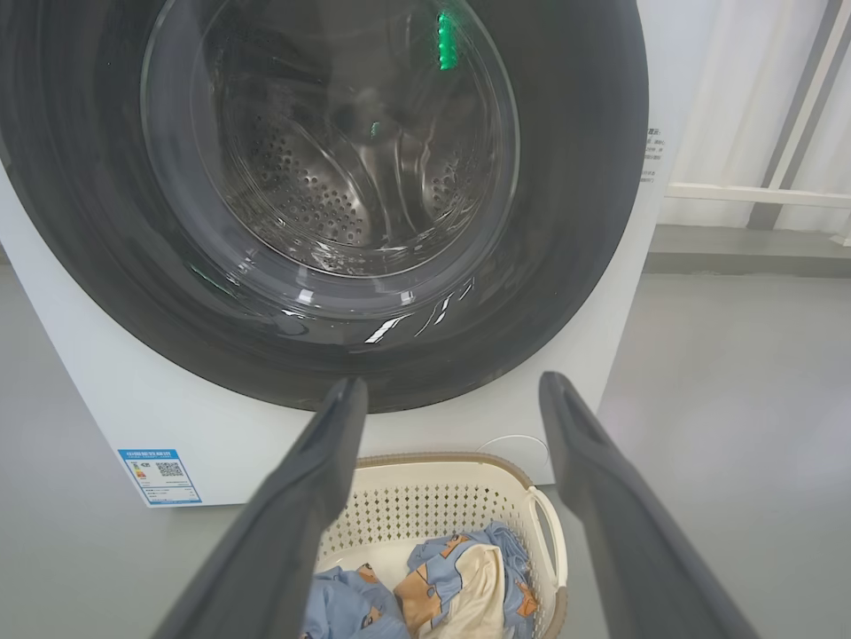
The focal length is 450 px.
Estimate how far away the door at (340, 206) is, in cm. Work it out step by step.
True span ≈ 45.1 cm
Opposite edges: (24, 206), (631, 206)
Span in pixels = 631 - 24 = 607 px
Depth = focal length * true span / span in pixels = 450 * 45.1 / 607 = 33.4 cm
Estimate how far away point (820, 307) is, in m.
1.10
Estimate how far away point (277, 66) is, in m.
0.34
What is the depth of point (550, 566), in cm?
41.4
